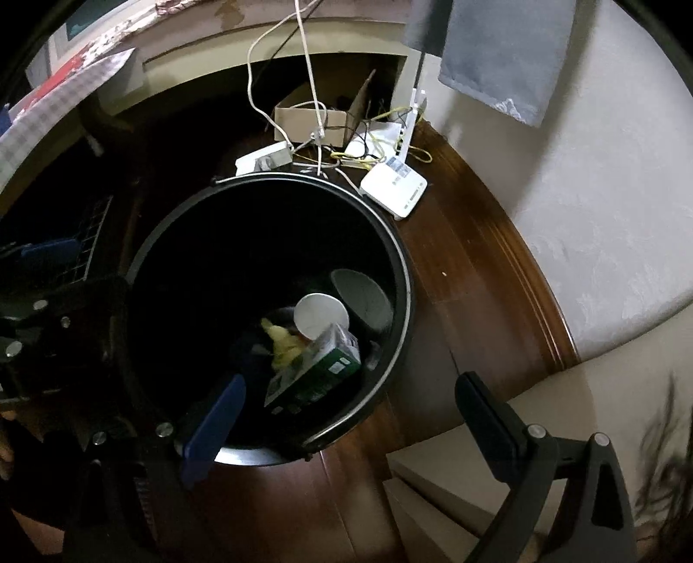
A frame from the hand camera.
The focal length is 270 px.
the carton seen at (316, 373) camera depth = 10.3 in
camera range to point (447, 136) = 21.6 in
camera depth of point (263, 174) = 8.8 in
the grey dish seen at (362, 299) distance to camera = 12.1 in
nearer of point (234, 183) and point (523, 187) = Point (234, 183)
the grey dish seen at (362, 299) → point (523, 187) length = 15.0 in
